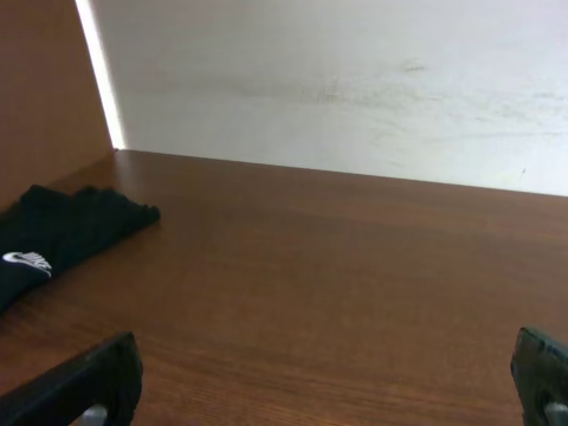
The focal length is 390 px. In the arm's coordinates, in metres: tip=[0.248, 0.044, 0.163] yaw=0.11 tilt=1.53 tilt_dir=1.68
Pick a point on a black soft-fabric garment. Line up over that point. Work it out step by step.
Black soft-fabric garment: at (17, 247)
Spot straight below the gripper: below the image
Error right in the image ≈ -0.310 m
Error up in the image ≈ 0.247 m
Image right, in the arm's axes = (cos(yaw), sin(yaw)) = (cos(0.11), sin(0.11)) = (0.994, 0.110)
Image up, in the arm's axes = (-sin(yaw), cos(yaw)) = (-0.110, 0.994)
Move = error right · image right + error up · image up = -0.310 · (0.994, 0.110) + 0.247 · (-0.110, 0.994) = (-0.335, 0.211) m
Goal = tip + move = (0.248, 0.044) + (-0.335, 0.211) = (-0.087, 0.255) m
Distance to move = √((-0.335)² + 0.211²) = 0.396 m
Lined up before the move (within 0.02 m)? 0.396 ≥ 0.02, so no
